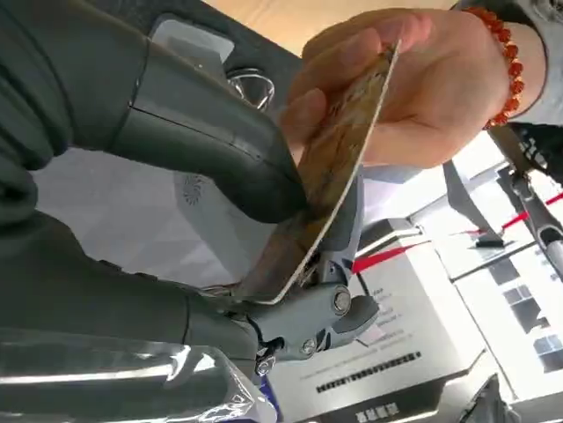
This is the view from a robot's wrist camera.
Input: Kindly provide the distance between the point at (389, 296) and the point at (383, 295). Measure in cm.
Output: Roughly 9.0 cm in a straight line.
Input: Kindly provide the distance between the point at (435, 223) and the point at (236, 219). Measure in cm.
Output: Roughly 495.7 cm in a straight line.
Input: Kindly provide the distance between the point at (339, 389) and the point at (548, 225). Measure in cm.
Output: Roughly 471.6 cm in a straight line.
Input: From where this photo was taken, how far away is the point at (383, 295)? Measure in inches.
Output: Depth: 202.1 in.
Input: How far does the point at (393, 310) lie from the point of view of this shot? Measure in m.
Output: I'd estimate 5.031 m.
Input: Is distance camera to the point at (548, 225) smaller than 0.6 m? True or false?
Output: False.
